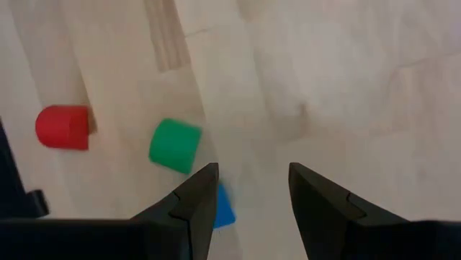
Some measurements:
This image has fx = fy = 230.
Q: If paper is unrolled rightward across the image from beyond both, which of the green block at column 176, row 136 or the red block at column 61, row 122 vanishes under it second?
[a] the green block
[b] the red block
A: a
Q: If the arm carries something sideways from the green block at column 176, row 136 to the red block at column 61, row 122, which direction does it move across the picture, left or right?
[a] left
[b] right
A: a
Q: If pixels are streamed from the bottom row upward, does the green block at column 176, row 136 arrive after the blue block at column 225, row 219?
[a] yes
[b] no
A: a
Q: Reading the picture upward from its lower edge, which comes last, the green block at column 176, row 136 or the blue block at column 225, row 219?
[a] the green block
[b] the blue block
A: a
